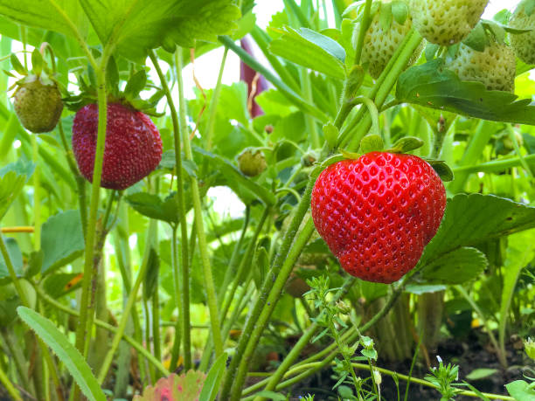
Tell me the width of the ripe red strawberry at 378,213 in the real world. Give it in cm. Around 3.8 cm, I'd say.
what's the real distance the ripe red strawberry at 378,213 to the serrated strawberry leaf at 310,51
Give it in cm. Roughly 7.9 cm in a straight line.
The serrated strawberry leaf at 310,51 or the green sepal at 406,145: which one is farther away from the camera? The serrated strawberry leaf sits farther back.
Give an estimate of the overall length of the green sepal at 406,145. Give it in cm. It measures roughly 1.8 cm.
